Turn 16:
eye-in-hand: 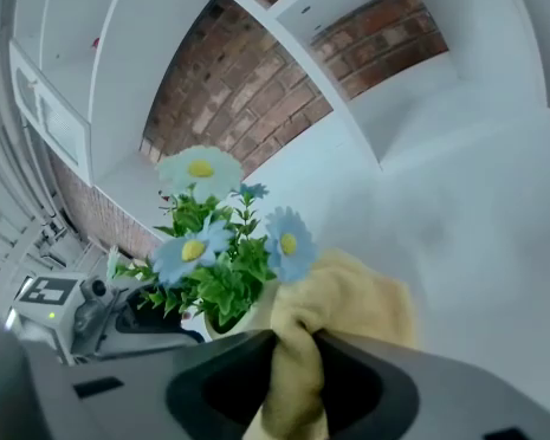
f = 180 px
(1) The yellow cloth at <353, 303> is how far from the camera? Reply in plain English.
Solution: I'd say 10.3 cm.
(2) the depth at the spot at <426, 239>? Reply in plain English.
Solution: I'd say 14.0 cm.
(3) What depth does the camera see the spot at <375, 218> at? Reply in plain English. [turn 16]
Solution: Roughly 20.4 cm from the viewpoint.
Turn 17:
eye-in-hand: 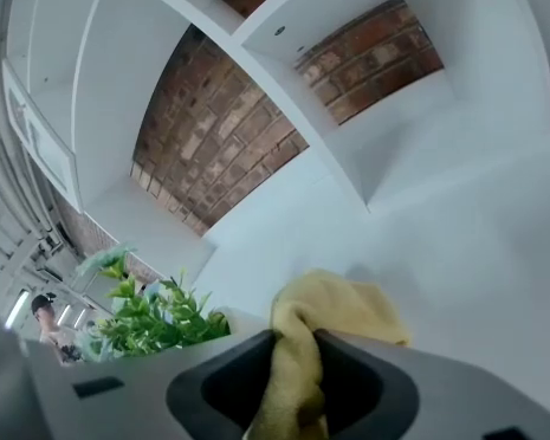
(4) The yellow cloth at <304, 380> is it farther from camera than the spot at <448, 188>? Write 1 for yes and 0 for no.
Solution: 0
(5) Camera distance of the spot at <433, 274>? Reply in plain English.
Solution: About 11.9 cm from the camera.
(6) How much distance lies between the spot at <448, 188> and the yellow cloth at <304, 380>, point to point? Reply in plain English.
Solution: roughly 24.1 cm
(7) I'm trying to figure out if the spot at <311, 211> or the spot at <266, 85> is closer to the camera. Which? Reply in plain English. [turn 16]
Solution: The nearer one is the spot at <311, 211>.
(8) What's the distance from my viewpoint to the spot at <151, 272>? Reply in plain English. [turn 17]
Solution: About 160.7 cm.
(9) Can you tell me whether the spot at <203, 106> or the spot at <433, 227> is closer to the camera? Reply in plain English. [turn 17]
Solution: The spot at <433, 227>, I think.
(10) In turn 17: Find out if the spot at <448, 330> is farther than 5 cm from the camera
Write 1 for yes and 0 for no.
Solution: 1
